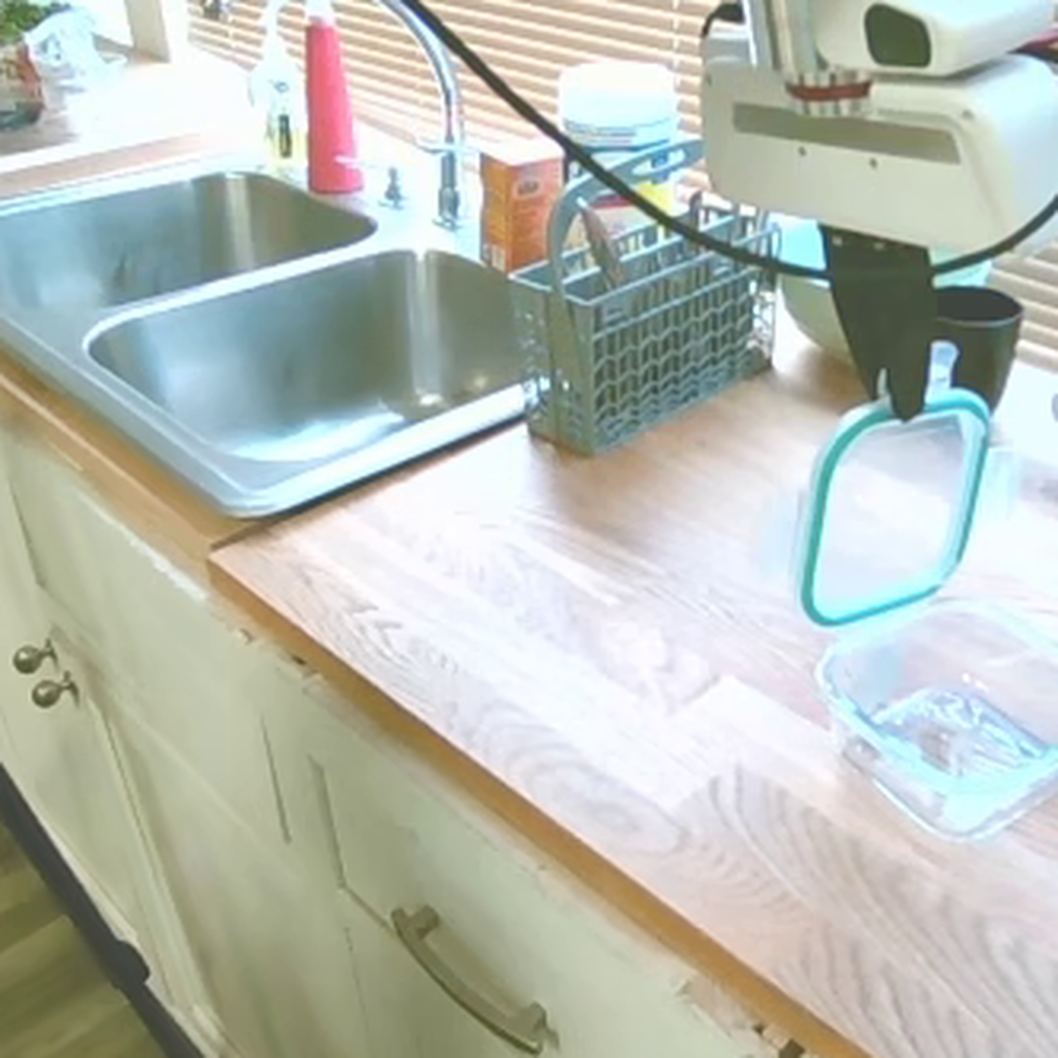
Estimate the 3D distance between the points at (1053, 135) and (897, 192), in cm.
7.2
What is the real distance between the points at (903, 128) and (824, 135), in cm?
4.7
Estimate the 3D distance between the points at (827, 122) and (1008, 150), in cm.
10.4
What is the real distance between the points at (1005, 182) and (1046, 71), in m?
0.046
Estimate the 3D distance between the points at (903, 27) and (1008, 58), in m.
0.043
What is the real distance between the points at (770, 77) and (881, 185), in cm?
7.6
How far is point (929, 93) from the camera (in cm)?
48.2
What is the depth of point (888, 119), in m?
0.521
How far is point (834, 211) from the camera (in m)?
0.571
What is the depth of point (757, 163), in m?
0.598
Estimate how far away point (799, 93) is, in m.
0.534
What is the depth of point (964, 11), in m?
0.458
